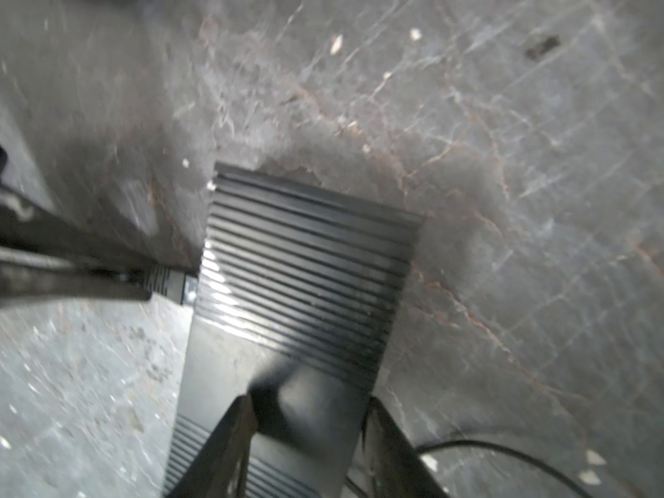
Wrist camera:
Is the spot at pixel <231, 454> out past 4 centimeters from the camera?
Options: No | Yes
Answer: Yes
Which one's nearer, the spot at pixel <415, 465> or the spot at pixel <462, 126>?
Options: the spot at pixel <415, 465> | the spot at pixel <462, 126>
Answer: the spot at pixel <415, 465>
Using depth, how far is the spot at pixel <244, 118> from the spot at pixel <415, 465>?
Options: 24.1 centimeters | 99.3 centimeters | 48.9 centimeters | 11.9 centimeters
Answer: 11.9 centimeters
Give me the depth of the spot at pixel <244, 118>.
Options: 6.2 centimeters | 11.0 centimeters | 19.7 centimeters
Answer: 11.0 centimeters
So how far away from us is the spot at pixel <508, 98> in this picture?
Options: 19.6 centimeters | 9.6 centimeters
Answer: 9.6 centimeters
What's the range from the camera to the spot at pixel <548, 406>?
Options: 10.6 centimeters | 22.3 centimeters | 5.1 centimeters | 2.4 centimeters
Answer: 10.6 centimeters
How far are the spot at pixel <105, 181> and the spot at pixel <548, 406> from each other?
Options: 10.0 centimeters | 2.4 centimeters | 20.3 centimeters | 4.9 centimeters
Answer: 20.3 centimeters
